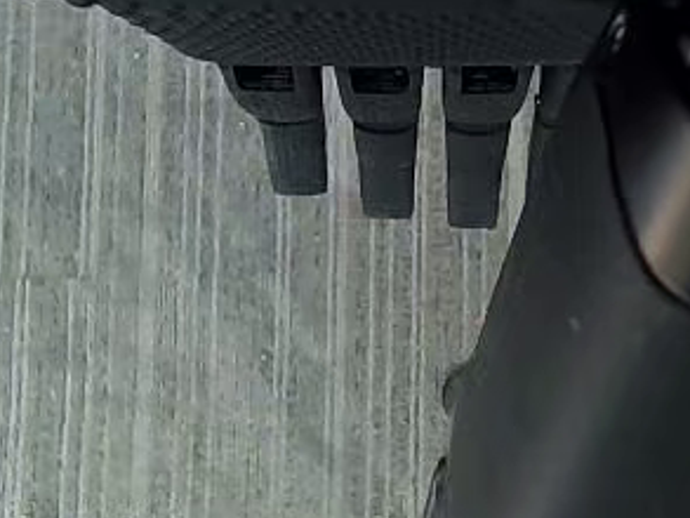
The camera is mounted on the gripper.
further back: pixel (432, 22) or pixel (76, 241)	Pixel (76, 241).
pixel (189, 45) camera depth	8.6 cm.
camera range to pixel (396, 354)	63.7 cm.
